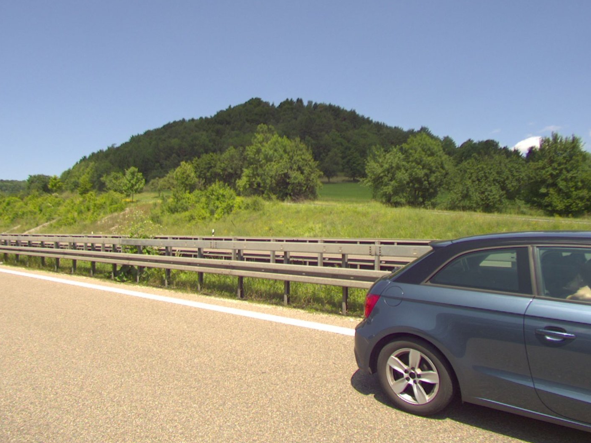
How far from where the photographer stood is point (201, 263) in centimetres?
946

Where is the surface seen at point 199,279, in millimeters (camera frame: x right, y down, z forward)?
(-2346, 1370, 10023)

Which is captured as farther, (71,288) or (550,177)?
(550,177)

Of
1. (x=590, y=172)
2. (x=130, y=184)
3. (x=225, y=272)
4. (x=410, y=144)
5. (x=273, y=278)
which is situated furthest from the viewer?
(x=130, y=184)

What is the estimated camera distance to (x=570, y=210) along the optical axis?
52.4m

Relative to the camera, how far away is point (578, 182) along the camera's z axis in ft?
173

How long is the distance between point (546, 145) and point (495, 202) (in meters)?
9.77

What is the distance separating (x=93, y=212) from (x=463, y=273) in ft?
227

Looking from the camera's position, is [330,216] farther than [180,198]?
No

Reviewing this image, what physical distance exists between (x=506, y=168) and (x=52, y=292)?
57.1m

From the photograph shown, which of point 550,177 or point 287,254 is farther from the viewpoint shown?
point 550,177

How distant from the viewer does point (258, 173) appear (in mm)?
65478

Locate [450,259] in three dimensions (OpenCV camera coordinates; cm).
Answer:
(116, 28, 332)

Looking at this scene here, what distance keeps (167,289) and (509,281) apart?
8632 millimetres

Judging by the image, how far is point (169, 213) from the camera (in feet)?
174

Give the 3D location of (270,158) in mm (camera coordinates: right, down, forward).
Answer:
(-3963, -9455, 65368)

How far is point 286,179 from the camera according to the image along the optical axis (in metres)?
63.6

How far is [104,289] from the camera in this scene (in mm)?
9515

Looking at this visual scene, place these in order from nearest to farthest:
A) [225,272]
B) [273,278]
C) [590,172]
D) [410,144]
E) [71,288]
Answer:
[273,278], [225,272], [71,288], [590,172], [410,144]

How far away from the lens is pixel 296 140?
6494 cm

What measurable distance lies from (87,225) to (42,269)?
49.9m

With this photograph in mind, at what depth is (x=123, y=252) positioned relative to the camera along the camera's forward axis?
1391 cm

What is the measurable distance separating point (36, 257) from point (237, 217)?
99.5ft
